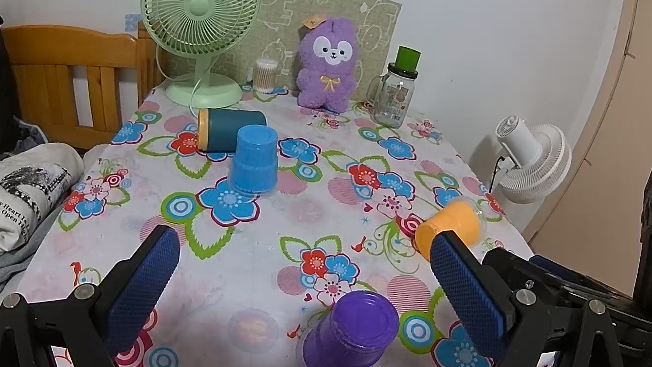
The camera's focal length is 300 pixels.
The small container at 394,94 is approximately 7.9 cm in width.
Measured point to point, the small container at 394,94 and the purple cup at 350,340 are 57.3 cm apart.
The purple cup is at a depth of 17.6 cm.
